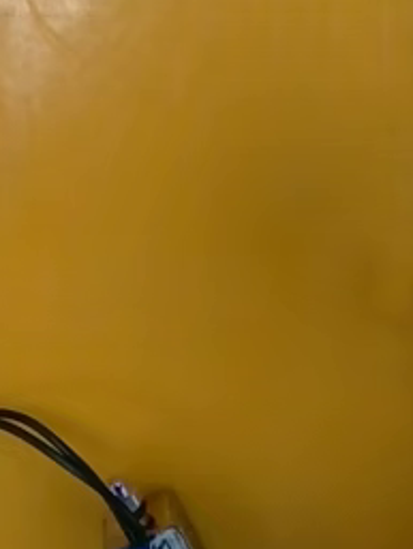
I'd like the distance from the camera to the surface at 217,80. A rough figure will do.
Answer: 149 mm
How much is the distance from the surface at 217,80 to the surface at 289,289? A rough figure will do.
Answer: 41 mm
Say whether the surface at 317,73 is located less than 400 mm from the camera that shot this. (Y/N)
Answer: Y
